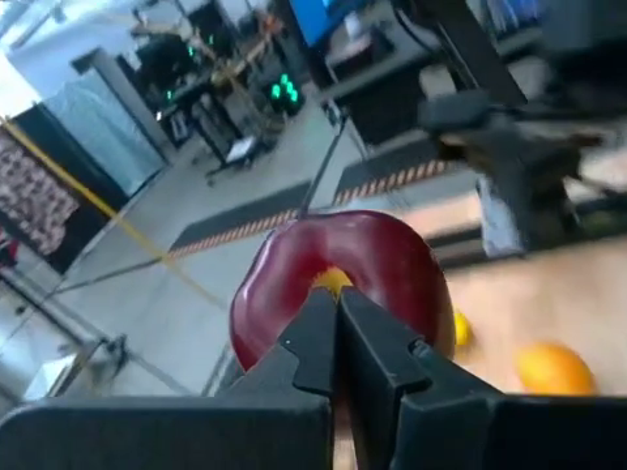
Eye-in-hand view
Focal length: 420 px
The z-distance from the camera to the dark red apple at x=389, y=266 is eleven centimetres.
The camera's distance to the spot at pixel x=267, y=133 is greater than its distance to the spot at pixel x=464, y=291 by three hundred ninety-two centimetres.
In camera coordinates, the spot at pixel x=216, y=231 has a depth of three hundred fifty-eight centimetres.
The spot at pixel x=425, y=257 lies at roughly twelve centimetres from the camera.
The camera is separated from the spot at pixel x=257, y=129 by four hundred fifty-seven centimetres.
